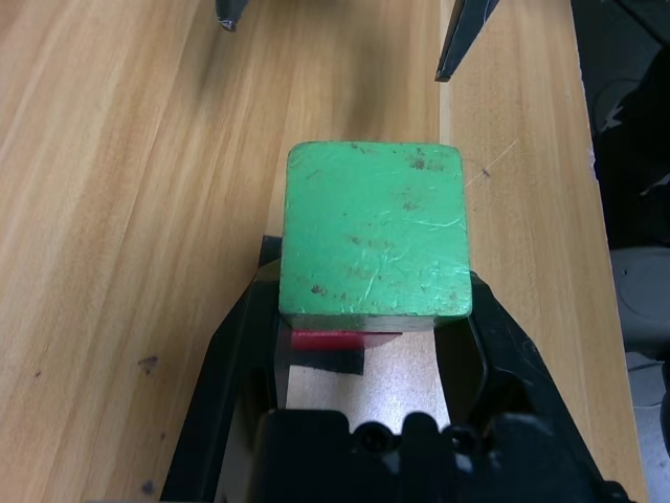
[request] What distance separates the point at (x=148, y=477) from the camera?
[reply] 14.2cm.
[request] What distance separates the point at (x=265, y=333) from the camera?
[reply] 8.8cm.
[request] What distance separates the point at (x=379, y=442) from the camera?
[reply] 6.2cm.
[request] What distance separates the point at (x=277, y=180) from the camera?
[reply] 19.1cm.
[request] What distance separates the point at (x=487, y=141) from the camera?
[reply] 22.0cm.
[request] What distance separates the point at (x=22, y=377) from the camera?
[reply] 14.5cm.
